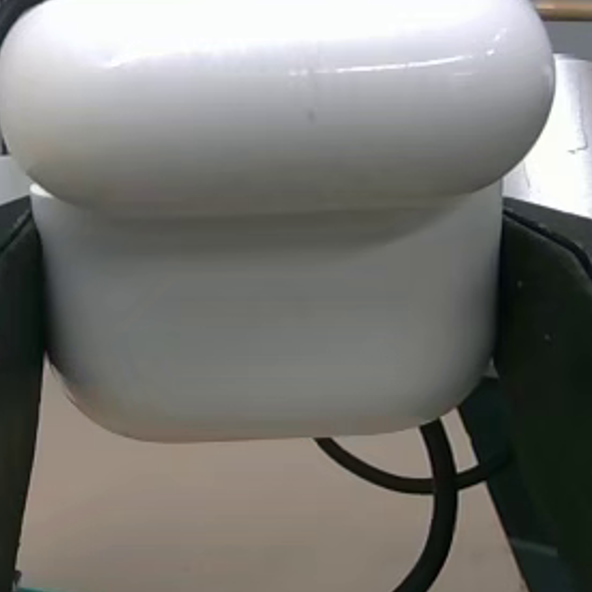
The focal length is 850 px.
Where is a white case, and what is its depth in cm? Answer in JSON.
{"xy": [271, 243], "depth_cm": 8.5}
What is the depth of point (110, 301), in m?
0.087
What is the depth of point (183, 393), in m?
0.090
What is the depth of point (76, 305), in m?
0.088
